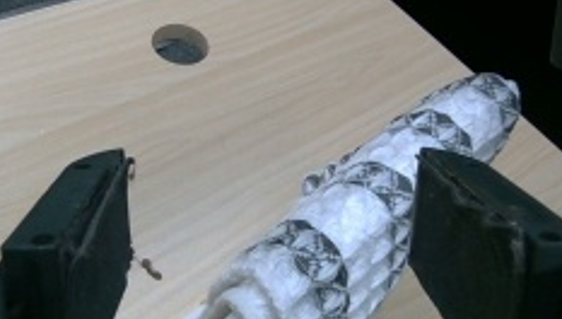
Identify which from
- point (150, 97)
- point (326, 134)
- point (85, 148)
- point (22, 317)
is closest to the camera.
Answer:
point (22, 317)

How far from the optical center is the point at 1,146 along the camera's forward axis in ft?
1.107

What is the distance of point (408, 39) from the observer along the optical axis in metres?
0.537

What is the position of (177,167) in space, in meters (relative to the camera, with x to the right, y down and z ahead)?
(-0.075, 0.006, 0.372)

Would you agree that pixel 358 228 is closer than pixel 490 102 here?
Yes

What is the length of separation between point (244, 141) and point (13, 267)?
1.115 ft

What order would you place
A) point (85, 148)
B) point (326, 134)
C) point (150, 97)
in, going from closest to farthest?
1. point (85, 148)
2. point (150, 97)
3. point (326, 134)

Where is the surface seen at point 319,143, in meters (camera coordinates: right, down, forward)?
(0.030, -0.013, 0.426)

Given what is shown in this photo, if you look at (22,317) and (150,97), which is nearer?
(22,317)

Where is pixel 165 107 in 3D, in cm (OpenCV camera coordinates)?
(-9.0, -4.0, 39.9)

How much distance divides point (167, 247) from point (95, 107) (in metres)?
0.124

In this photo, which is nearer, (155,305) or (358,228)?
(358,228)

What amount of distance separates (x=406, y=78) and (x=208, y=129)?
0.679 ft

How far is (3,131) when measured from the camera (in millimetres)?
344

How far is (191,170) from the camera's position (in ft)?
1.227

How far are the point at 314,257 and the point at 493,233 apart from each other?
65 millimetres

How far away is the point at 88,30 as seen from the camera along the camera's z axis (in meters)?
0.422

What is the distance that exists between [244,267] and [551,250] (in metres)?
0.079

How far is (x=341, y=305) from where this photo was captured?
0.142 metres

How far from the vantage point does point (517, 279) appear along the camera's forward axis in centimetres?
7.2

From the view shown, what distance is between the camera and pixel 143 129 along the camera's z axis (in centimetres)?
38.2

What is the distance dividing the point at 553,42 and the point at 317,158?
26.6 centimetres

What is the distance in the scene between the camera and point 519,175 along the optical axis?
472 millimetres
